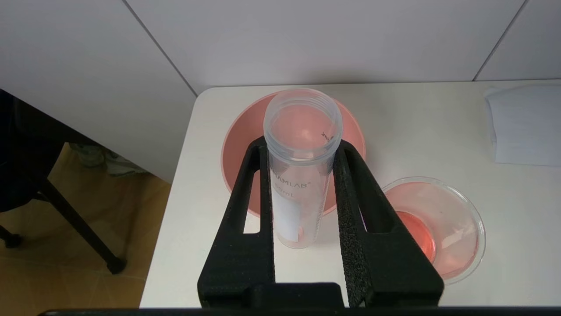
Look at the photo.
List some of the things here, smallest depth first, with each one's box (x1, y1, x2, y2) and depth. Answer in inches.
1. clear plastic cup: [383, 177, 486, 284]; 10.0 in
2. white paper: [486, 85, 561, 166]; 12.7 in
3. pink bowl: [221, 93, 366, 216]; 13.2 in
4. black chair: [0, 90, 126, 274]; 31.5 in
5. shoe: [105, 150, 147, 177]; 49.7 in
6. shoe: [70, 143, 104, 168]; 50.4 in

